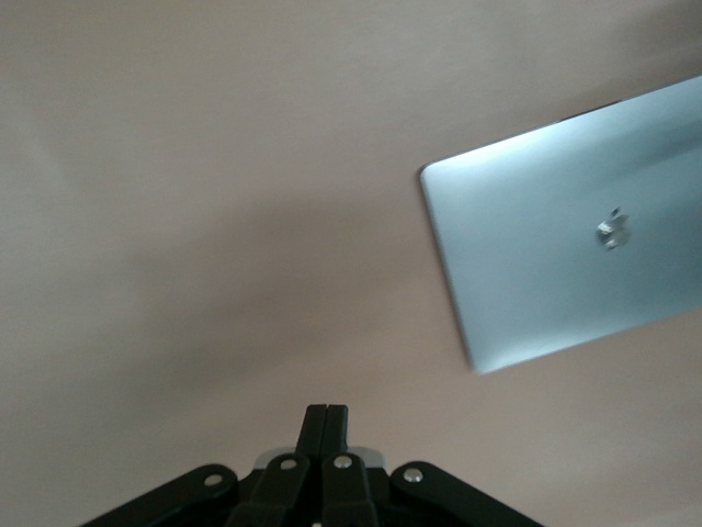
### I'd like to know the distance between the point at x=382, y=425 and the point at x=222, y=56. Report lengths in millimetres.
368 mm

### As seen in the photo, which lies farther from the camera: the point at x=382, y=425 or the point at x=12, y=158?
The point at x=382, y=425

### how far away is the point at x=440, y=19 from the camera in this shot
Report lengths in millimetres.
331 mm

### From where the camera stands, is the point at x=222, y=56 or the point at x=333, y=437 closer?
The point at x=333, y=437

